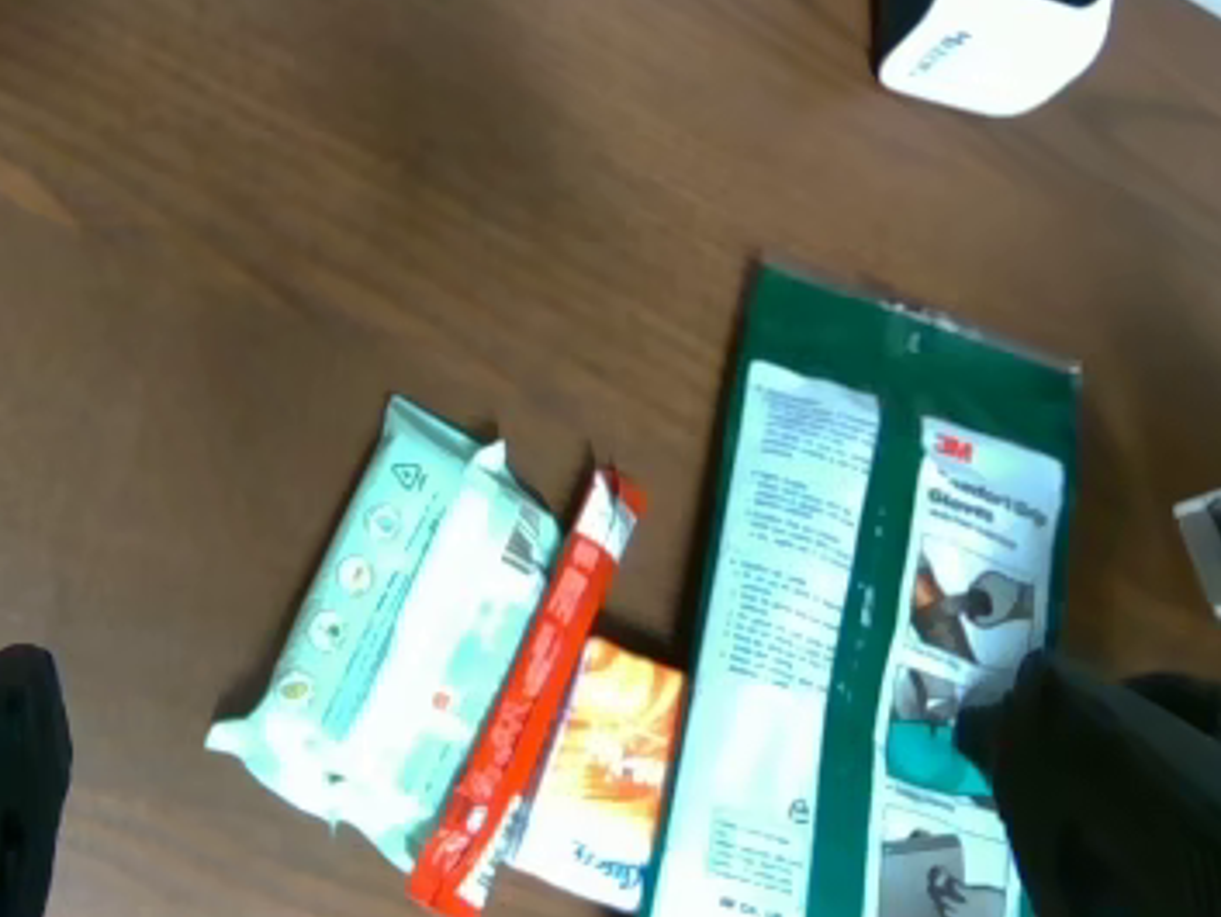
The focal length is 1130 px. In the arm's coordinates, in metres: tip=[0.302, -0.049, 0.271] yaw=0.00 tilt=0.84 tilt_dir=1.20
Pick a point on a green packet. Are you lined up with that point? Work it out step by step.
Green packet: pixel (357, 731)
Spot straight below the gripper: (177, 678)
Error right in the picture ~ 0.051 m
Error up in the picture ~ -0.014 m
Picture right, in the arm's axes = (cos(yaw), sin(yaw)) = (cos(0.00), sin(0.00)) = (1.000, 0.000)
Picture up, in the arm's axes = (-sin(yaw), cos(yaw)) = (0.000, 1.000)
Move = error right * picture right + error up * picture up = 0.051 * (1.000, 0.000) + (-0.014) * (0.000, 1.000) = (0.051, -0.014) m
New position = tip + move = (0.302, -0.049) + (0.051, -0.014) = (0.353, -0.063) m
Length of the move = sqrt(0.051**2 + (-0.014)**2) = 0.053 m
Lined up (within 0.02 m)? 0.053 >= 0.02, so no
